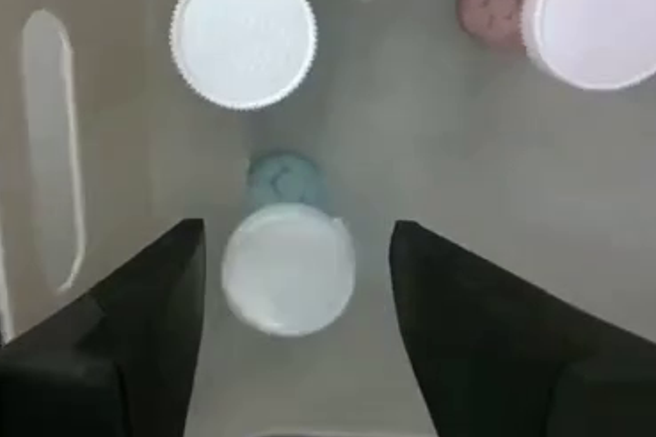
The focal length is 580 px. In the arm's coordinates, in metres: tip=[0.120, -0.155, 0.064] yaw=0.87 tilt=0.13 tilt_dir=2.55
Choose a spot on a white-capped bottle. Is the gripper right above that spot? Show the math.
White-capped bottle: pixel (287, 269)
Where the gripper would land: (294, 215)
Offset right in the picture ≈ -0.002 m
Offset up in the picture ≈ -0.011 m
Picture right, in the arm's axes = (cos(yaw), sin(yaw)) = (cos(0.87), sin(0.87)) = (0.645, 0.764)
Picture up, in the arm's axes = (-sin(yaw), cos(yaw)) = (-0.764, 0.645)
Move = offset right × picture right + offset up × picture up = -0.002 × (0.645, 0.764) + (-0.011) × (-0.764, 0.645) = (0.007, -0.009) m
Goal = tip + move = (0.120, -0.155) + (0.007, -0.009) = (0.127, -0.164) m
Length of the move = √(0.007² + (-0.009)²) = 0.011 m
Lined up (within 0.02 m)? 0.011 < 0.02, so yes
